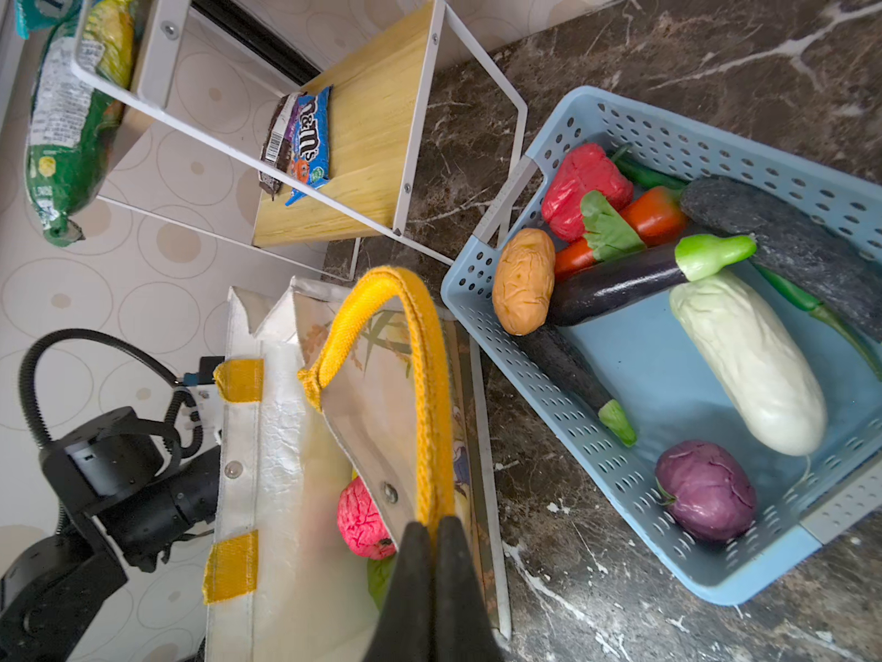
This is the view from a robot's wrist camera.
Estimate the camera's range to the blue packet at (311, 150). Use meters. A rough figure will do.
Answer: 0.40 meters
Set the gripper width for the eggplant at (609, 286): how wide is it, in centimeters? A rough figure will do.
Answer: 3 centimeters
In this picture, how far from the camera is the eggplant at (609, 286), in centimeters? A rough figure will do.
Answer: 29 centimeters
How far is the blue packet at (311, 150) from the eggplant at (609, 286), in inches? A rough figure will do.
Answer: 13 inches
